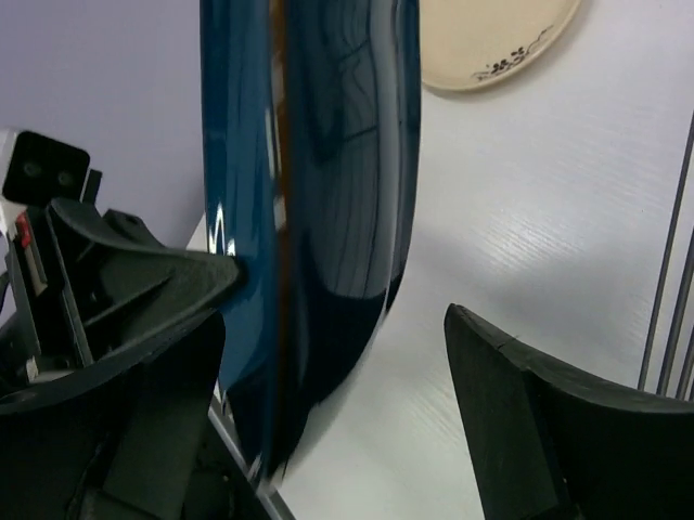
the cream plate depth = 34.2 centimeters
